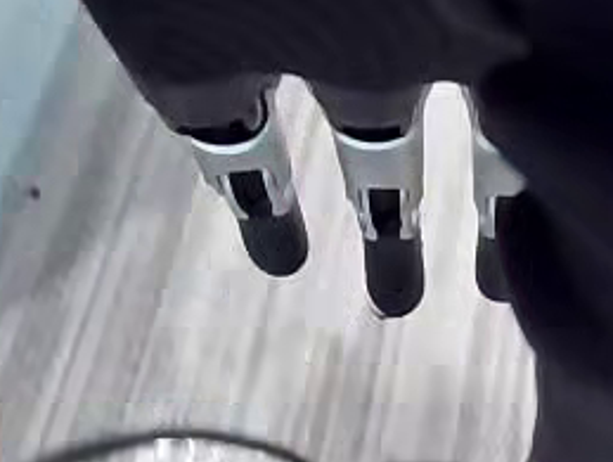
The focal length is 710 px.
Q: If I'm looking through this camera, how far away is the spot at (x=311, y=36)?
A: The spot at (x=311, y=36) sits about 80 mm away.
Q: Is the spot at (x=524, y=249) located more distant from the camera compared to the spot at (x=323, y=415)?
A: no
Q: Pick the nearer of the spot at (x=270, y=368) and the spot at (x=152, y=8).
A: The spot at (x=152, y=8) is closer.
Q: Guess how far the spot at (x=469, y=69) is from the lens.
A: Close to 73 mm.
